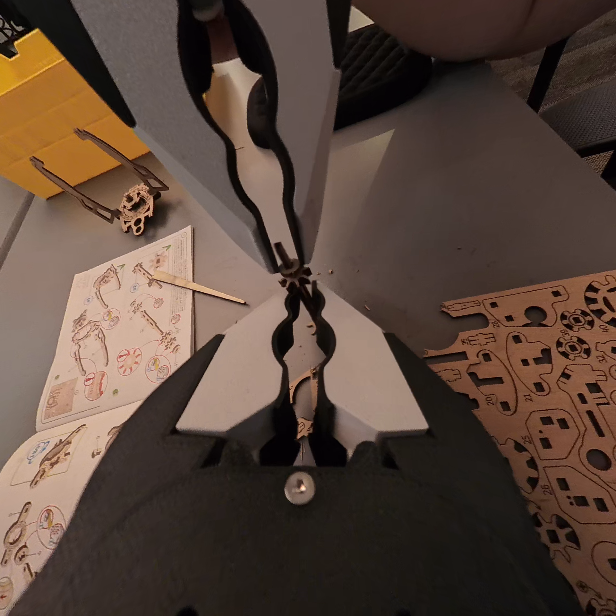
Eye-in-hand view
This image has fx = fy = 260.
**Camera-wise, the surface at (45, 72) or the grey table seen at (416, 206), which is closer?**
grey table seen at (416, 206)

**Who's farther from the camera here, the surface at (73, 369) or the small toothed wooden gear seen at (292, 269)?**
surface at (73, 369)

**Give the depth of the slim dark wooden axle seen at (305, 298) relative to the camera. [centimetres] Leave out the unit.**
12.8

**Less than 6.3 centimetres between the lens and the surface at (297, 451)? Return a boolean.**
False

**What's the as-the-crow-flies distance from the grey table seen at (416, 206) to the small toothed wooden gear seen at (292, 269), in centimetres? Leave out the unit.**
12.7

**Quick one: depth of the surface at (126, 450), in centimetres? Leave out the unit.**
6.0

